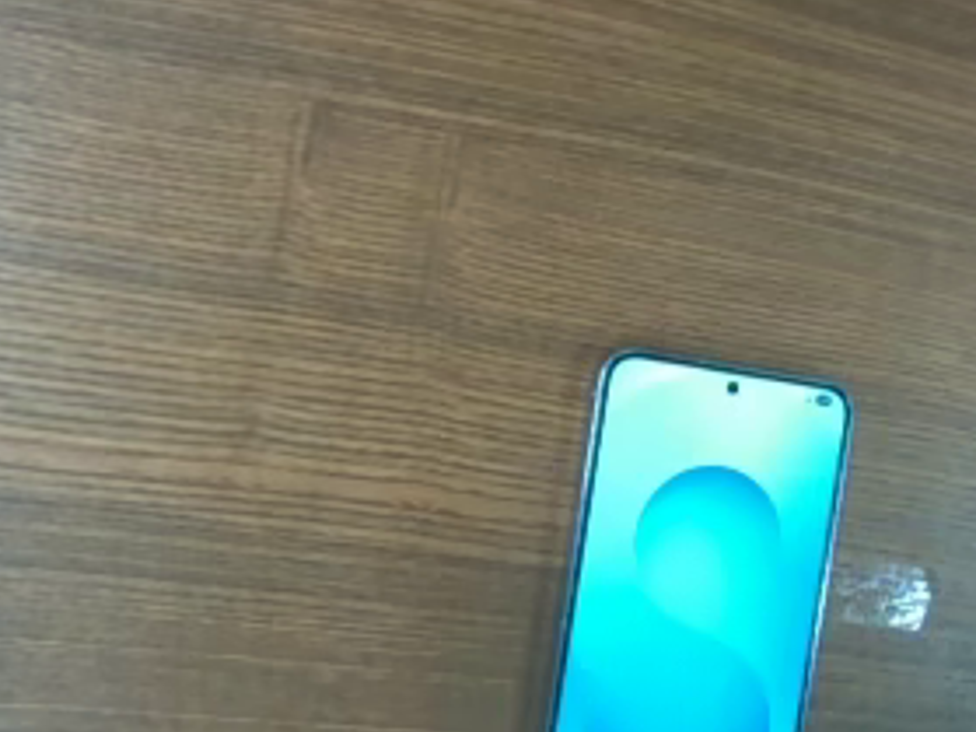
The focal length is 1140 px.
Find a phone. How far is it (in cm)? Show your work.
Position in the image: (718, 436)
Opposite edges: (564, 627), (813, 666)
Apparent span = sqrt((813 - 564)**2 + (666 - 627)**2) = 252 px
Physical span ~ 6.9 cm
Depth = focal length * physical span / apparent span = 1140 * 6.9 / 252 = 31.2 cm
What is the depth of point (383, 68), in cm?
27.5
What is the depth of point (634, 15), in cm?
29.0
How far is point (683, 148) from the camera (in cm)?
29.6
